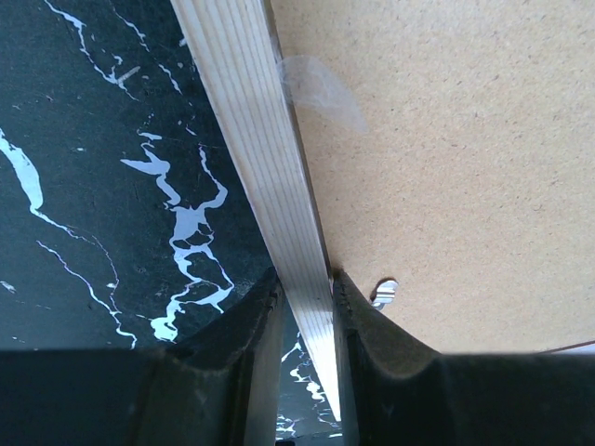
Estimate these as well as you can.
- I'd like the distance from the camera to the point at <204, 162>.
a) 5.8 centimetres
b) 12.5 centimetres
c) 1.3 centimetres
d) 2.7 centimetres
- b
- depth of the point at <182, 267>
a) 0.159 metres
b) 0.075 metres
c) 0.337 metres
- a
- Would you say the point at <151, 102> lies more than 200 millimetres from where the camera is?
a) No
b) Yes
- a
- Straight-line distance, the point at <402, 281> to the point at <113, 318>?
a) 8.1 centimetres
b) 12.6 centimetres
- b
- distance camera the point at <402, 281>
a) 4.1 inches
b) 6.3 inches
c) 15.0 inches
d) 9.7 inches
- b
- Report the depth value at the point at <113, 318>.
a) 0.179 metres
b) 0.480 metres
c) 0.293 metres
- a
